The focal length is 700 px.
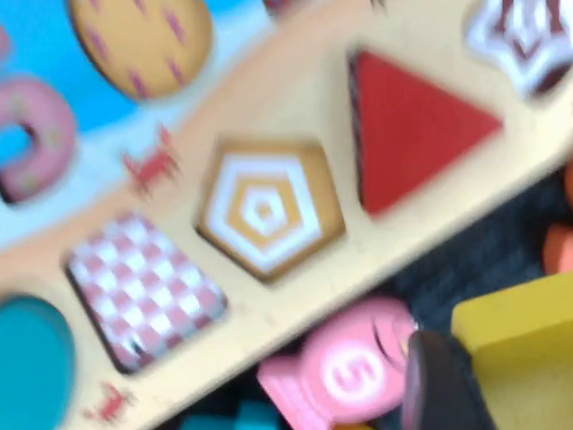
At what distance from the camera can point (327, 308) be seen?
0.173 meters

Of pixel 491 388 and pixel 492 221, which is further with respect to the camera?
pixel 492 221

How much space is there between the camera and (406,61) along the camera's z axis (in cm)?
16.1

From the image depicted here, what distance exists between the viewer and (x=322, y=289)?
172mm

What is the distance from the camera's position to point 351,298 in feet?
0.574

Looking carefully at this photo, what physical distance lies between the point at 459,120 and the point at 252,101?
0.048 meters

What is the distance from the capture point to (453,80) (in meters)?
0.161

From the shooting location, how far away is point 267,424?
17.6 centimetres

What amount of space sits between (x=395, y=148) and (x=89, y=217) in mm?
76

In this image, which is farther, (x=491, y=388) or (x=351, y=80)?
(x=351, y=80)

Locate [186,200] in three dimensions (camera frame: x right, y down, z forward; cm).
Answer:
(-2.4, -0.3, 16.9)

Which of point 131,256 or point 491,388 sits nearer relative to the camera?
point 491,388

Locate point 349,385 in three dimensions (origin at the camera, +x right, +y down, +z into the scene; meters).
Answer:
(0.015, 0.042, 0.172)

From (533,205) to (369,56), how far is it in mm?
54

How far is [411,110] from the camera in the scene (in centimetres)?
16.2

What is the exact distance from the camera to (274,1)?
0.524 ft

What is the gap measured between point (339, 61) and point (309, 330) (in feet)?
0.218

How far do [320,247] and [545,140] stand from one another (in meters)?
0.058

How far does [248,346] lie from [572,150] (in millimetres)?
90

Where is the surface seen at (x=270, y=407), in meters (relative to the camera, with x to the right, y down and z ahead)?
(-0.004, 0.050, 0.184)

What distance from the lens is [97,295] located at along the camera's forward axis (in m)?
0.180
